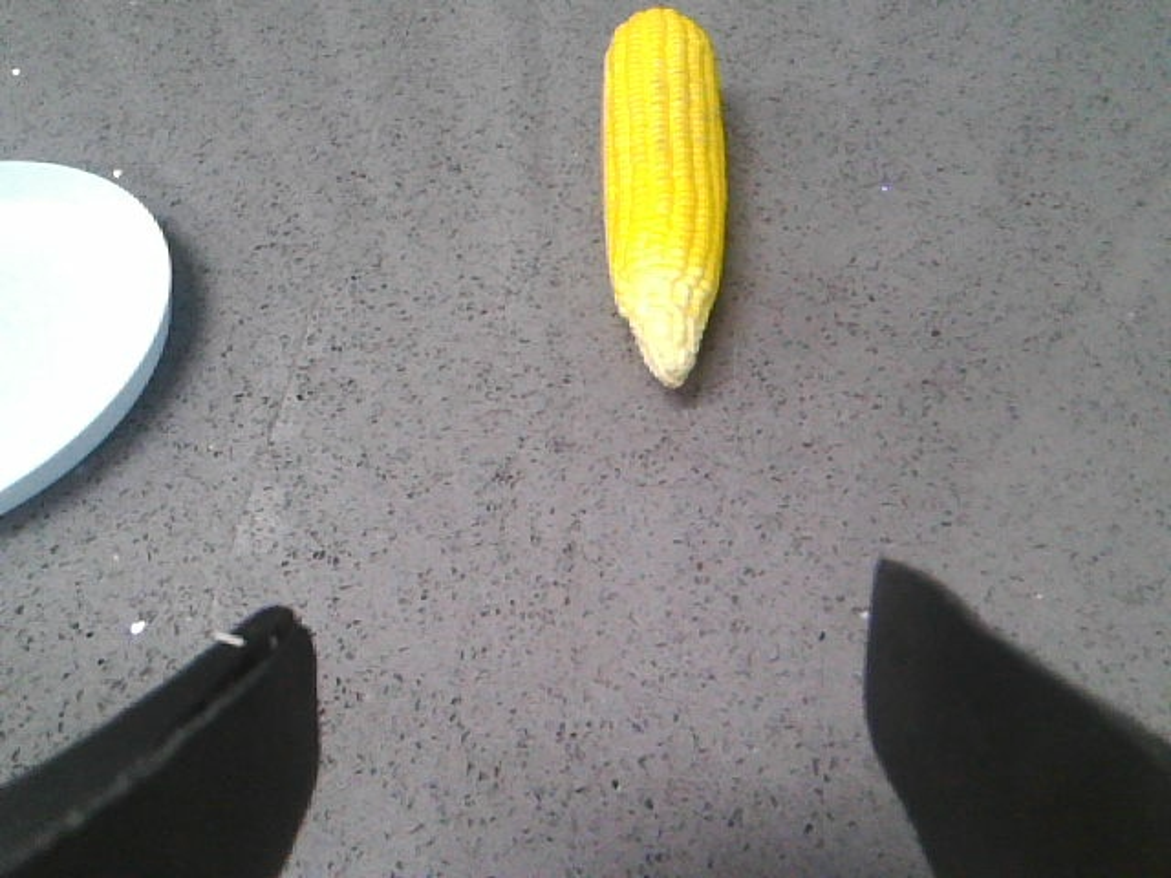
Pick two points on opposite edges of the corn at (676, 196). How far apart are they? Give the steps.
True span ≈ 4.4 cm
Opposite edges: (604, 199), (725, 195)
Span in pixels = √((725 − 604)² + (199 − 195)²) = 121 px
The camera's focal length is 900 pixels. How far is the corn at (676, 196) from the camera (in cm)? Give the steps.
Distance from the camera = focal length × true span ÷ span in pixels = 900 × 4.4 ÷ 121 = 32.7 cm
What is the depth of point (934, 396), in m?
0.319
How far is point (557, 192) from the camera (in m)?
0.389
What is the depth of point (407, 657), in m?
0.269
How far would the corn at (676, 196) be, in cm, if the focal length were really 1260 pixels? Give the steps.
Distance from the camera = focal length × true span ÷ span in pixels = 1260 × 4.4 ÷ 121 = 45.8 cm
